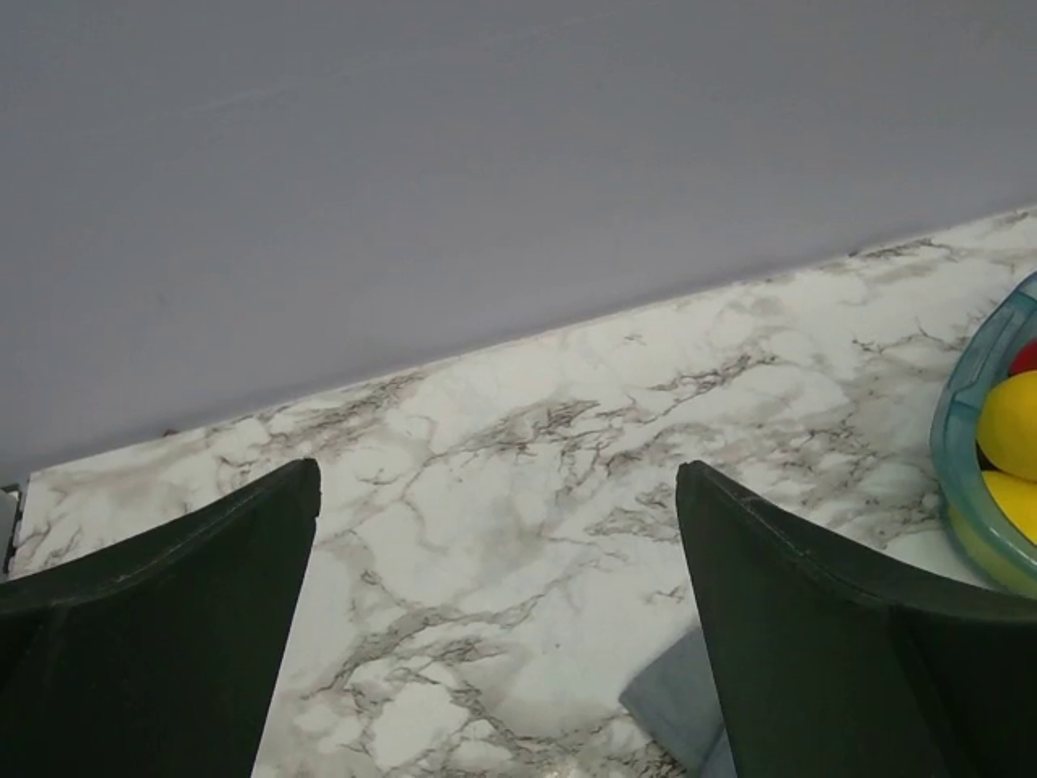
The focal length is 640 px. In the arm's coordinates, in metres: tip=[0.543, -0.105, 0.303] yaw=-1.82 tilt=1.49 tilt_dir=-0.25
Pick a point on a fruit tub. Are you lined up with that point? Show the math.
Fruit tub: pixel (998, 550)
Spot straight below the gripper: (549, 695)
Error right in the image ≈ 0.247 m
Error up in the image ≈ 0.056 m
Image right, in the arm's axes = (cos(yaw), sin(yaw)) = (cos(-1.82), sin(-1.82)) = (-0.247, -0.969)
Image up, in the arm's axes = (-sin(yaw), cos(yaw)) = (0.969, -0.247)
Move = error right * image right + error up * image up = 0.247 * (-0.247, -0.969) + 0.056 * (0.969, -0.247) = (-0.007, -0.253) m
Goal = tip + move = (0.543, -0.105) + (-0.007, -0.253) = (0.536, -0.358) m
Distance to move = sqrt((-0.007)^2 + (-0.253)^2) = 0.253 m
Lined up (within 0.02 m)? 0.253 >= 0.02, so no
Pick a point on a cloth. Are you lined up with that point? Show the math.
Cloth: pixel (671, 701)
Spot straight below the gripper: (549, 695)
Error right in the image ≈ 0.069 m
Error up in the image ≈ -0.006 m
Image right, in the arm's axes = (cos(yaw), sin(yaw)) = (cos(-1.82), sin(-1.82)) = (-0.247, -0.969)
Image up, in the arm's axes = (-sin(yaw), cos(yaw)) = (0.969, -0.247)
Move = error right * image right + error up * image up = 0.069 * (-0.247, -0.969) + (-0.006) * (0.969, -0.247) = (-0.023, -0.065) m
Goal = tip + move = (0.543, -0.105) + (-0.023, -0.065) = (0.520, -0.170) m
Distance to move = sqrt((-0.023)^2 + (-0.065)^2) = 0.069 m
Lined up (within 0.02 m)? 0.069 >= 0.02, so no
